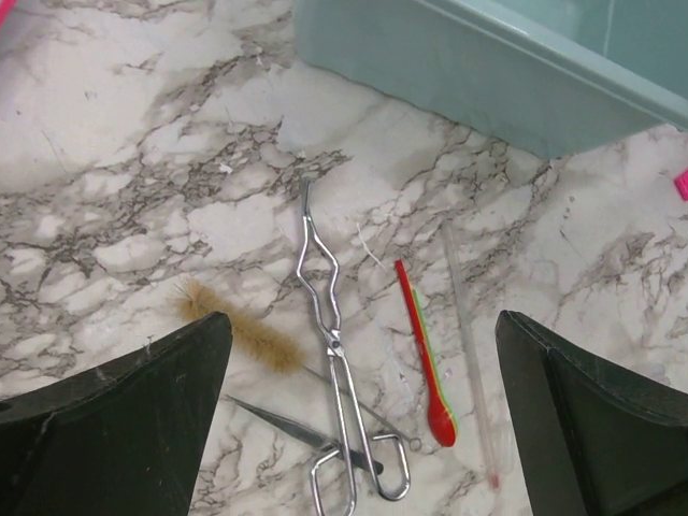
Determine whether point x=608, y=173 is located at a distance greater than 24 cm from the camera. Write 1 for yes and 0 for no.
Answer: 1
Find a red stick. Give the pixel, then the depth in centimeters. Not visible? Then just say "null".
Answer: x=425, y=355, 34.8 cm
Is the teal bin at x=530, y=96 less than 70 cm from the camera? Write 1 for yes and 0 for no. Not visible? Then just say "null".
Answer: 1
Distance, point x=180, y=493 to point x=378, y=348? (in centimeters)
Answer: 23.9 cm
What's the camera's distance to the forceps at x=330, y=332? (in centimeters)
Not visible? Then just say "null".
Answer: 33.3 cm
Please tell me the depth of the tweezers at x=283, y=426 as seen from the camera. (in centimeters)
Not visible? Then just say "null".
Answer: 31.2 cm
